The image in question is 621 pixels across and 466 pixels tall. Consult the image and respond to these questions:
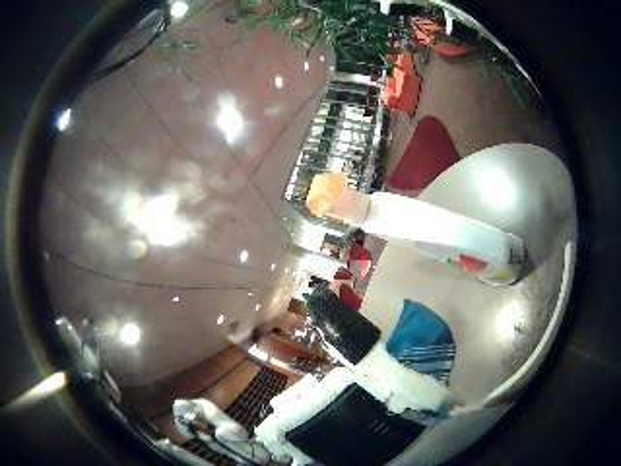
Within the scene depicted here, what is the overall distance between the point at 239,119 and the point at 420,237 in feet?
10.445

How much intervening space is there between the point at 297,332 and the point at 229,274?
14.096ft

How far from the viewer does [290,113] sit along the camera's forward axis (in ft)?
11.268

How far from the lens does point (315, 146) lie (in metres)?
5.263

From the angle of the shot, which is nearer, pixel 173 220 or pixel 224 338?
pixel 173 220

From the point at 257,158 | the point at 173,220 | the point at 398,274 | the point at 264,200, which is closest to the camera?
the point at 398,274

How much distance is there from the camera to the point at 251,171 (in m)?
2.969

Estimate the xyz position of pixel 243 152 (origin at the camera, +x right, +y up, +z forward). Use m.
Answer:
(-1.279, 1.522, 2.573)

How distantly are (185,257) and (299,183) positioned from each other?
14.164ft

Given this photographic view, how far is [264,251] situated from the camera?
4.447m

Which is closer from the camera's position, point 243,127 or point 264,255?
point 243,127

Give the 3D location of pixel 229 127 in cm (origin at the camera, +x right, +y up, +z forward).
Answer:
(-135.8, 177.5, 204.4)

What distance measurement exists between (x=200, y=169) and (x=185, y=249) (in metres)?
1.291

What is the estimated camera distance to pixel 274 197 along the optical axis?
4.148 m

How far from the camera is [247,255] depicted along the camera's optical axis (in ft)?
12.027

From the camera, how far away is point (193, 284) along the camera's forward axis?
7.163 ft

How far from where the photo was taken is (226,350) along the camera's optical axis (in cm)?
329.3

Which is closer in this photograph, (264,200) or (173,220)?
(173,220)

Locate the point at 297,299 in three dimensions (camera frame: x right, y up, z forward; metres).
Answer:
(-0.470, -3.174, 6.260)

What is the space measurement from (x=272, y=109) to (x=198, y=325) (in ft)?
16.934

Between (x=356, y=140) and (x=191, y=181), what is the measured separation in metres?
5.425

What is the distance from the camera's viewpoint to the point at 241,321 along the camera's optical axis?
13.093ft

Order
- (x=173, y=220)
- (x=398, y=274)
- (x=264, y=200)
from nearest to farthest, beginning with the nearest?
(x=398, y=274) < (x=173, y=220) < (x=264, y=200)
